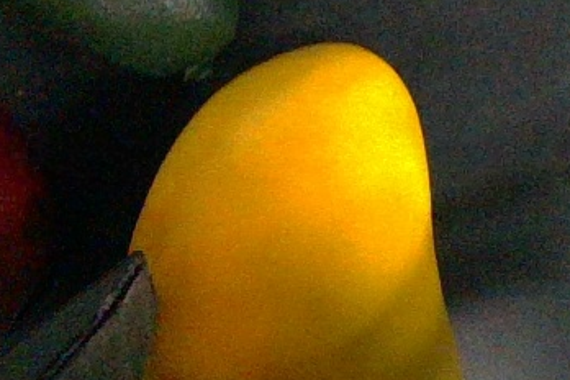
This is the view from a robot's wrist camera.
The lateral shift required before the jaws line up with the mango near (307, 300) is 1.5 cm left.
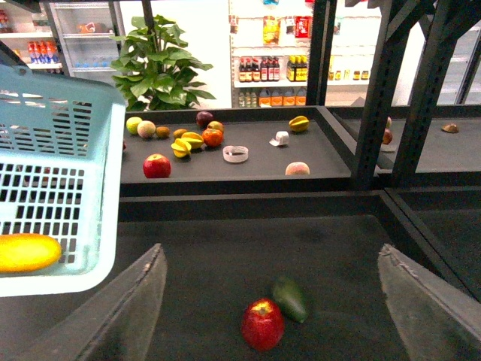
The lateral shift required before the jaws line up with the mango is 30.9 cm left.
